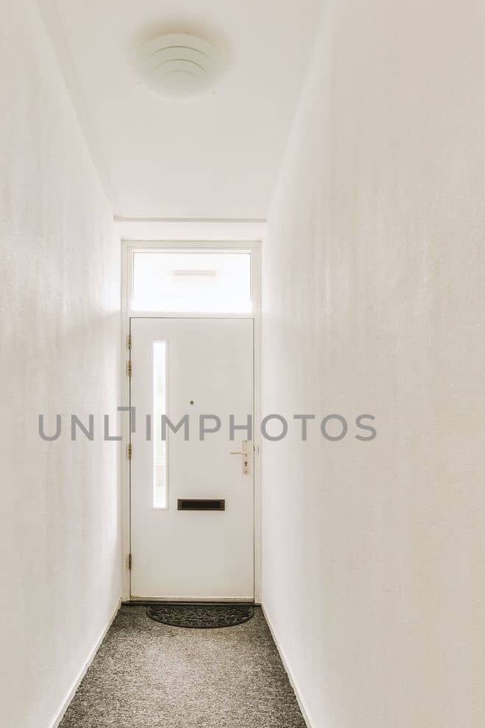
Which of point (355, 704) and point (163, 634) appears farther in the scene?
point (163, 634)

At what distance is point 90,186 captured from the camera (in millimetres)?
3349

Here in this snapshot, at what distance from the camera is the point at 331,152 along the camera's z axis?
2.25m

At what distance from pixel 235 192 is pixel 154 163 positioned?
609 mm

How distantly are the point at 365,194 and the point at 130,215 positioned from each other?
2.78 metres

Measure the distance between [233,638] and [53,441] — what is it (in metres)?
1.90

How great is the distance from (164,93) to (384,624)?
2.27 meters

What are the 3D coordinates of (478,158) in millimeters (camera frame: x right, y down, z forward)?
(378, -328, 1065)

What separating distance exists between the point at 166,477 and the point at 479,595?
11.6 feet

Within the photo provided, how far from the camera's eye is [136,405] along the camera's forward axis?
4439mm

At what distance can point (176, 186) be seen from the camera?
151 inches

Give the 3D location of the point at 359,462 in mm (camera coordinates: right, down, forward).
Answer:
(331, 285, 1773)

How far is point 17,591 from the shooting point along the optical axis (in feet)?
6.30

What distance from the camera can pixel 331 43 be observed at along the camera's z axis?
226cm

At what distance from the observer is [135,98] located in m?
2.85

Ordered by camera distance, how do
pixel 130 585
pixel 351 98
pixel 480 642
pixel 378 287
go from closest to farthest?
pixel 480 642, pixel 378 287, pixel 351 98, pixel 130 585

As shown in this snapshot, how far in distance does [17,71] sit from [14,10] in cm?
17

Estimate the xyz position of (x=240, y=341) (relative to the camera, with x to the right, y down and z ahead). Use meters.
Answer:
(-0.02, -0.15, 4.54)

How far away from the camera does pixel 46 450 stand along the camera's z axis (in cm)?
232

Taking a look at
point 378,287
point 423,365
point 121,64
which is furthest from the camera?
point 121,64

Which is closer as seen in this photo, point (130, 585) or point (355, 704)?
point (355, 704)

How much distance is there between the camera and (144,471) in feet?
14.4

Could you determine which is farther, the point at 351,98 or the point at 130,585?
the point at 130,585
